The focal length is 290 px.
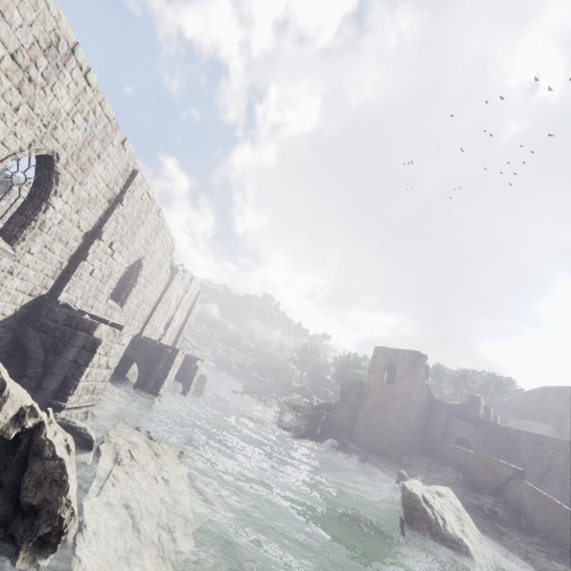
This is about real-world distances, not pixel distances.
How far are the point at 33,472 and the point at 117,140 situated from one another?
36.6 ft

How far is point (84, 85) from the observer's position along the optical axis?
9039 mm

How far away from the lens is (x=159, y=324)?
2338 centimetres

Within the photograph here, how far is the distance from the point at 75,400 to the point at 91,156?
8.70 metres

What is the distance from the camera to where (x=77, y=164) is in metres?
9.90

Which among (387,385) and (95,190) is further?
(387,385)

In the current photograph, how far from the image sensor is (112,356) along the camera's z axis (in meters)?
11.4

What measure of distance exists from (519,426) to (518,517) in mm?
44112

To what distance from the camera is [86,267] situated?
11938 millimetres

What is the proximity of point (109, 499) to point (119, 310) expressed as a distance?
11253 mm

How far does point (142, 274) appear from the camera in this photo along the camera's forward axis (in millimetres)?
17578

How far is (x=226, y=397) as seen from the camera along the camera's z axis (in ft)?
116

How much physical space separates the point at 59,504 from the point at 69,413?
5884 mm

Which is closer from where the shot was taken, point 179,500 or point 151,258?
point 179,500

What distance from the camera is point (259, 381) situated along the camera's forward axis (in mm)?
66938

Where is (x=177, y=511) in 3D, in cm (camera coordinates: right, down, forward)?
(-311, 654, 826)

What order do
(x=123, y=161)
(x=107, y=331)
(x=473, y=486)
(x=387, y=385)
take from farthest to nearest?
(x=387, y=385) > (x=473, y=486) > (x=123, y=161) > (x=107, y=331)

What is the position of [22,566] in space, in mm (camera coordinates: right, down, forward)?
(-4443, 4760, 4828)

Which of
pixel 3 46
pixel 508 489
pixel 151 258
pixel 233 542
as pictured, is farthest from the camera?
pixel 508 489

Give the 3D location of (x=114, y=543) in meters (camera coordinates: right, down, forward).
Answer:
(-3.76, 5.69, 6.29)

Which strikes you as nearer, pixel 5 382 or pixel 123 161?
pixel 5 382

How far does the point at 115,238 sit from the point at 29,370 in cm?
615

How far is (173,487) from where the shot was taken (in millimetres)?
9102
